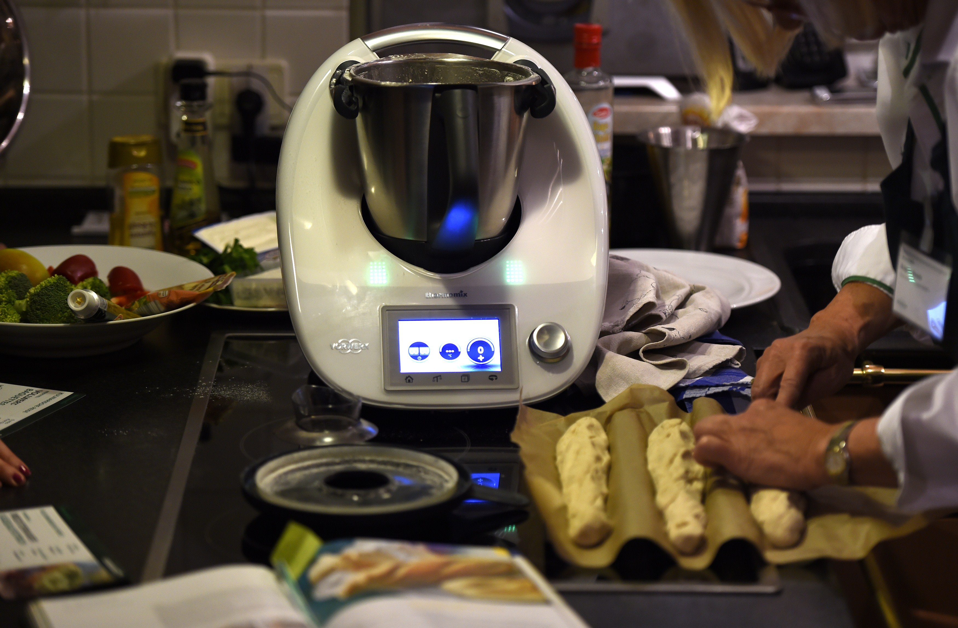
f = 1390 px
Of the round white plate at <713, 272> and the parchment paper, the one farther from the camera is the round white plate.
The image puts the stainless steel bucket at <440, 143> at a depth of 4.5ft.
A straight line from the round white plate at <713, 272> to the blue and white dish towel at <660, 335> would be 1.1ft long.
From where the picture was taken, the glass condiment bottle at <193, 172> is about 6.1ft away.
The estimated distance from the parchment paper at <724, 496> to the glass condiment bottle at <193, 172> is 3.0ft.
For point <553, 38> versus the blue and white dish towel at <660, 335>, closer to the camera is the blue and white dish towel at <660, 335>.
